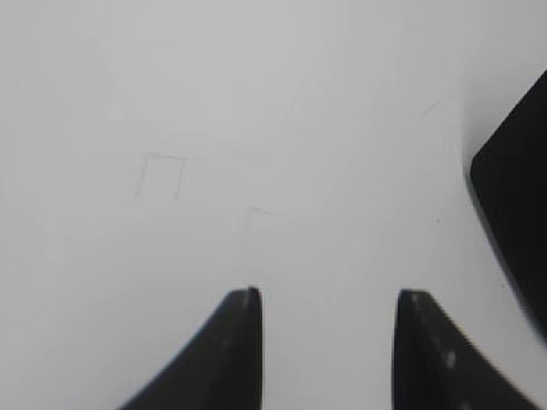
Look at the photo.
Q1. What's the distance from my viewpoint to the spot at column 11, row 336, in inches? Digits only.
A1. 14.9

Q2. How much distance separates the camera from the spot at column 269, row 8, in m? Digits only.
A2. 0.601

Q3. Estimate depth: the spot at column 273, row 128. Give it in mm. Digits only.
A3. 499

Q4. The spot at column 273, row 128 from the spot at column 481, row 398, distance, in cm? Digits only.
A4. 42.6

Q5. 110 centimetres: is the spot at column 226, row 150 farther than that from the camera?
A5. Nope.

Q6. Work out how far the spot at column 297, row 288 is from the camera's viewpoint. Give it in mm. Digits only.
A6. 412

